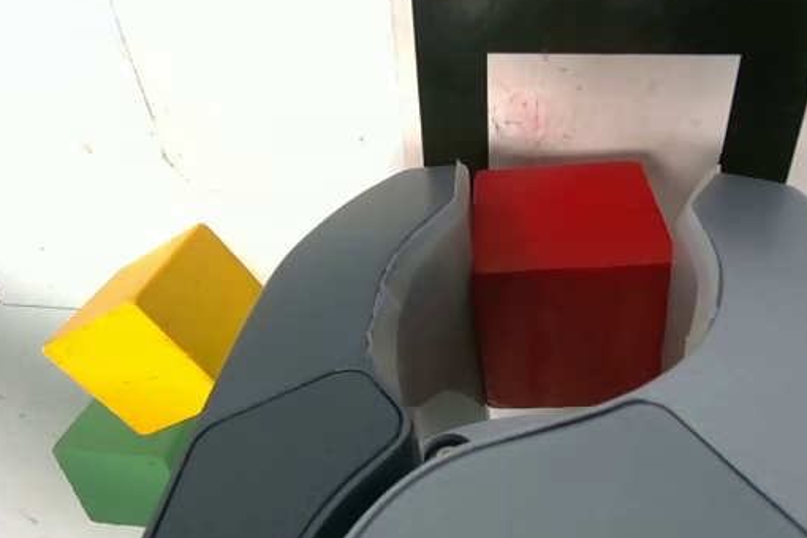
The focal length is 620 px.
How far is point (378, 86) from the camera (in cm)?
16.1
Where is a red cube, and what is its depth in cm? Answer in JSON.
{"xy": [572, 241], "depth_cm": 12.5}
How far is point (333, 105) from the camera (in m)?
0.17
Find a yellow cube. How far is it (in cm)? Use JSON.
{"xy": [146, 347], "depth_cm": 16.6}
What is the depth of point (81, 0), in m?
0.16
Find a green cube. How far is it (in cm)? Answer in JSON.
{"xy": [117, 470], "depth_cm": 19.9}
